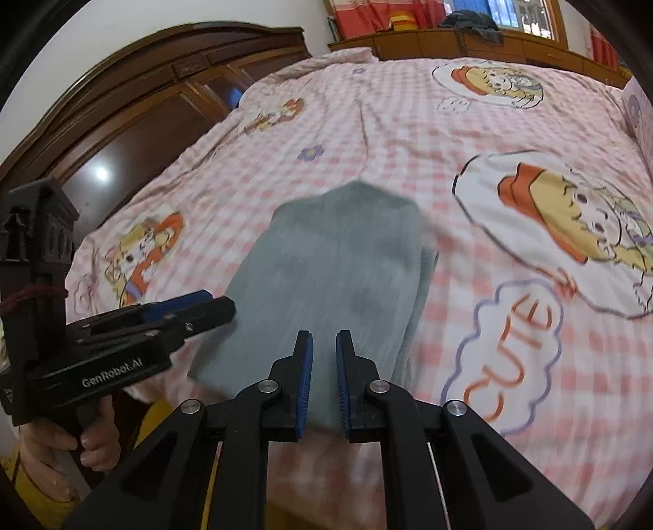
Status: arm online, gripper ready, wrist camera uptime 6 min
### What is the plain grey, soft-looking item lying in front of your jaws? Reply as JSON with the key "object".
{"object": "folded grey cloth"}

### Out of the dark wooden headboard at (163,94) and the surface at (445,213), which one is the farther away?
The dark wooden headboard at (163,94) sits farther back.

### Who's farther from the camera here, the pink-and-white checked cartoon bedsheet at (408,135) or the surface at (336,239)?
That would be the pink-and-white checked cartoon bedsheet at (408,135).

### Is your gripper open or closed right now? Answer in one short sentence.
My gripper is open.

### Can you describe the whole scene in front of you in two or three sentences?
I'm looking over a bed covered with a pink-and-white checked sheet printed with cartoon characters, with a plain grey cloth lying on it. A dark wooden headboard stands on the left, and a window with red curtains is in the background. My gripper jaws are in the foreground, and a second gripper held by a hand is at the left.

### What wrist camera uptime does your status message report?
6 min

